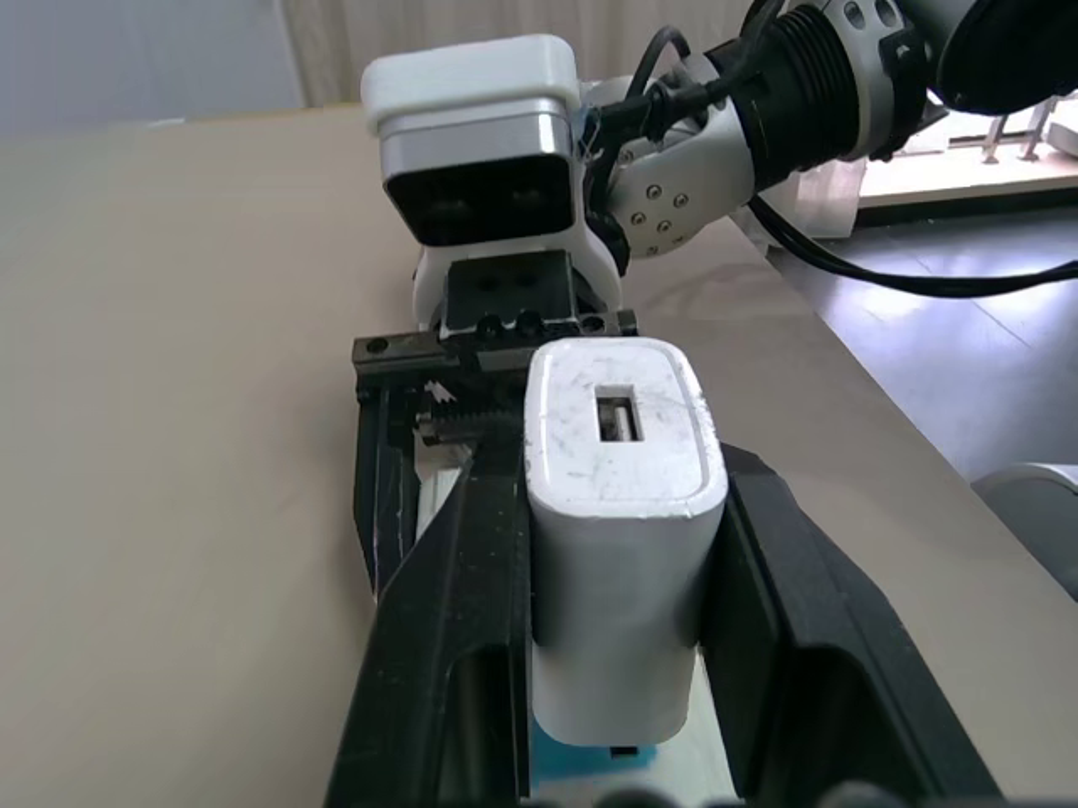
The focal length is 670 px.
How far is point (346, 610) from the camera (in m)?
0.18
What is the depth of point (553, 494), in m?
0.07
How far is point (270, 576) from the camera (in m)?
0.19
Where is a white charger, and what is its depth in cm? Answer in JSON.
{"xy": [615, 507], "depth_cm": 7.2}
